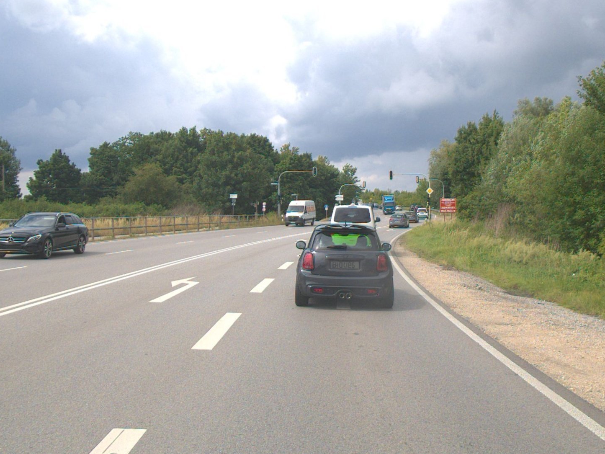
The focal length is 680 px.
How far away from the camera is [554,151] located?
31.7 m

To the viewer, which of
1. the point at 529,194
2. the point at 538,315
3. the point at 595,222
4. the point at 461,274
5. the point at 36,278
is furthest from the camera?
the point at 529,194

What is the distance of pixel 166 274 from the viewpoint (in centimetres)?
1748

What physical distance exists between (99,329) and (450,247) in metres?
22.5

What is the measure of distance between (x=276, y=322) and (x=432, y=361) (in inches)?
124

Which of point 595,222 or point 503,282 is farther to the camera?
point 595,222

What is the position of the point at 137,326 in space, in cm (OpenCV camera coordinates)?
(-228, 131, 936)

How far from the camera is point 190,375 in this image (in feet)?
22.0

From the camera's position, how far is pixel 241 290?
14195 millimetres

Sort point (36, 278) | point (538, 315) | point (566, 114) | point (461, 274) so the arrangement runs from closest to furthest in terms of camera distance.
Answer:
1. point (538, 315)
2. point (36, 278)
3. point (461, 274)
4. point (566, 114)

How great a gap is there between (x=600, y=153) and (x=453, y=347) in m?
20.1

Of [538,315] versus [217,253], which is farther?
[217,253]

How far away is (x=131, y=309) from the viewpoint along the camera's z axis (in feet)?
36.4

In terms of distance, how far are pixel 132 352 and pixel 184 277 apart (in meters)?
9.25

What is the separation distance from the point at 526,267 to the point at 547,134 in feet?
65.0

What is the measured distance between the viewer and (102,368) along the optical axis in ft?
22.4

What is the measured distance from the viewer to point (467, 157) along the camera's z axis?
67842 millimetres

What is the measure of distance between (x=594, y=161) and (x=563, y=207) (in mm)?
2169

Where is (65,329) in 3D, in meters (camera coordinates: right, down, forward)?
(-3.16, 1.31, 9.08)

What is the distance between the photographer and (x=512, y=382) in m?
6.53

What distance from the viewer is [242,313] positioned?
35.6 feet

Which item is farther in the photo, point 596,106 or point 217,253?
point 217,253

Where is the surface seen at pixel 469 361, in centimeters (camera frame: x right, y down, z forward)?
(185, 142, 749)
